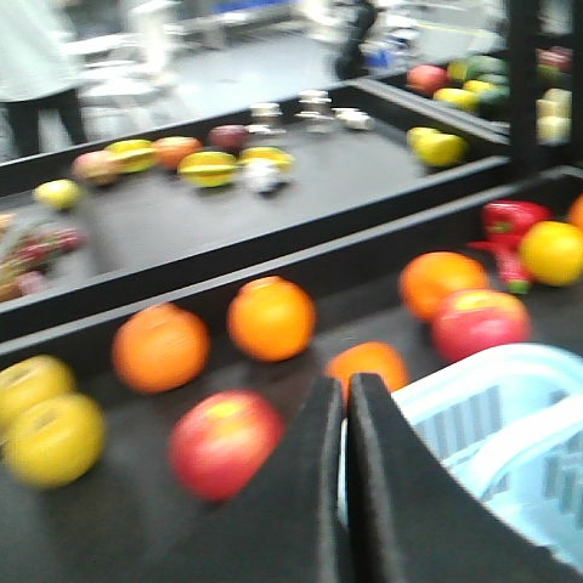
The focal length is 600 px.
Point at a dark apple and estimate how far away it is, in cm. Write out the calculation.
Pixel: (475, 321)
Edge pixels: (432, 333), (524, 306)
Size in the image = √((524 - 432)² + (333 - 306)²) = 96 px
Real size ≈ 9.9 cm
Distance from the camera = focal length × real size / size in the image = 600 × 9.9 / 96 = 61.9 cm
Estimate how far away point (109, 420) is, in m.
0.67
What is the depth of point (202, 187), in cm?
125.0
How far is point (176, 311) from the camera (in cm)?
74.2
